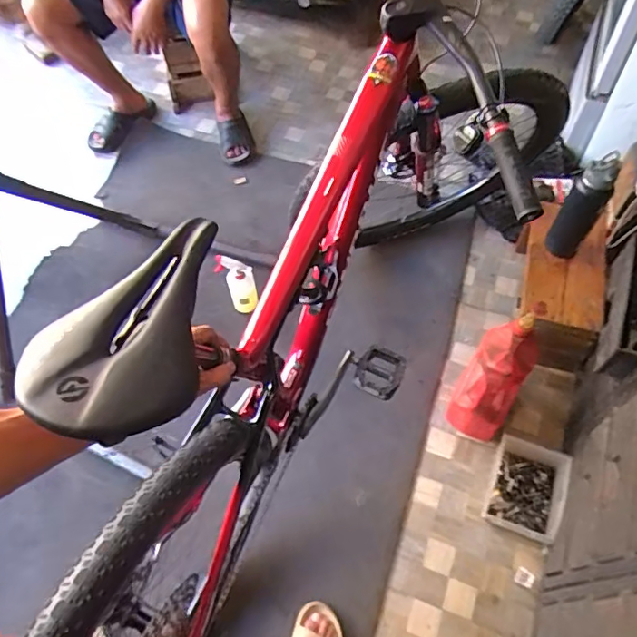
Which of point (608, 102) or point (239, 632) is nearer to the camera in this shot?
point (239, 632)

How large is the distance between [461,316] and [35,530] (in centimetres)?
126.1

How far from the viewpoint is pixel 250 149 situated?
6.532ft

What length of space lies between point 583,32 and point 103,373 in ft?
8.309

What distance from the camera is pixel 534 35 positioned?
84.61 inches

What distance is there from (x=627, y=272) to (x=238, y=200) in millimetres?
1222

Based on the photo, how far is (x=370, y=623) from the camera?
125.3 centimetres

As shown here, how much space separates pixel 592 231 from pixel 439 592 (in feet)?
3.293

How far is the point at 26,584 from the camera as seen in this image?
1.263 m

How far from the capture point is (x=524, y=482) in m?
1.364

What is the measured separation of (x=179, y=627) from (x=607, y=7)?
6.779ft

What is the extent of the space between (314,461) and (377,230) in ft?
2.492

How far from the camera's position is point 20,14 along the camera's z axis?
2057 mm

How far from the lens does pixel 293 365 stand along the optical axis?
1.103m

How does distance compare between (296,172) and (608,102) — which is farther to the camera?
(296,172)

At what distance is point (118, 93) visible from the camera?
190.9 cm

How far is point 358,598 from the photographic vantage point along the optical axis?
127.6 cm

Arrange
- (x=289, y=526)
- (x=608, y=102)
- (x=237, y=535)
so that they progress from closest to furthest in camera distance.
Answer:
1. (x=237, y=535)
2. (x=289, y=526)
3. (x=608, y=102)

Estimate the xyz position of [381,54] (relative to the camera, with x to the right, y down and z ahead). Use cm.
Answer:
(9.5, -39.6, 79.9)

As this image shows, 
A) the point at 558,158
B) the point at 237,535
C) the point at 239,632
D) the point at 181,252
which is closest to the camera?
the point at 181,252

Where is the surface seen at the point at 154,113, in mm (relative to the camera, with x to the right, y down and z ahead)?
(-605, -758, 1978)

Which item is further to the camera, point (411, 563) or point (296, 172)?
point (296, 172)

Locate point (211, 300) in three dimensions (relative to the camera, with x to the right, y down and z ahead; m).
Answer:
(-0.329, -0.056, 1.670)
